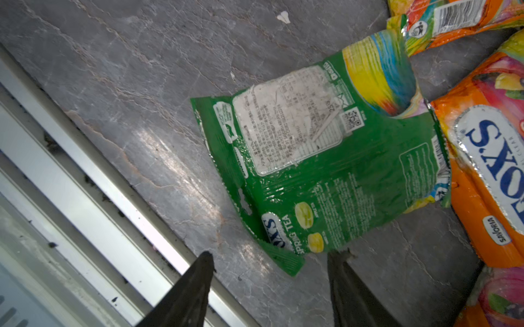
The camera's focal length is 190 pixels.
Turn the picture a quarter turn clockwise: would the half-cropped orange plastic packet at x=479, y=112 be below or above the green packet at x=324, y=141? below
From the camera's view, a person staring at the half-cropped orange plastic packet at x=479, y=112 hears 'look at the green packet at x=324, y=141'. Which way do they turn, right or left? left
